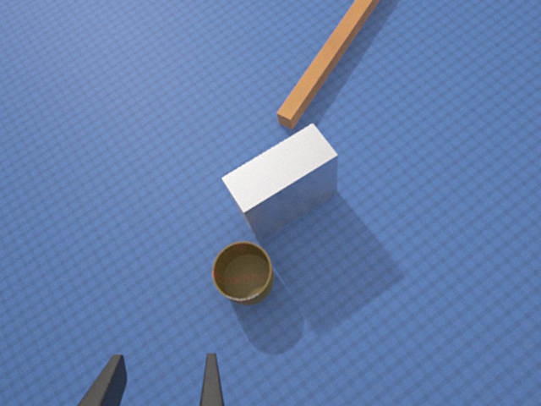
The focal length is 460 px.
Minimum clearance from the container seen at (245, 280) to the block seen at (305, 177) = 0.01m
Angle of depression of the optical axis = 66 degrees
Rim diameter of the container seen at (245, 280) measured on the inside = 0.04m
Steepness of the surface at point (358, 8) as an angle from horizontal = 0 degrees
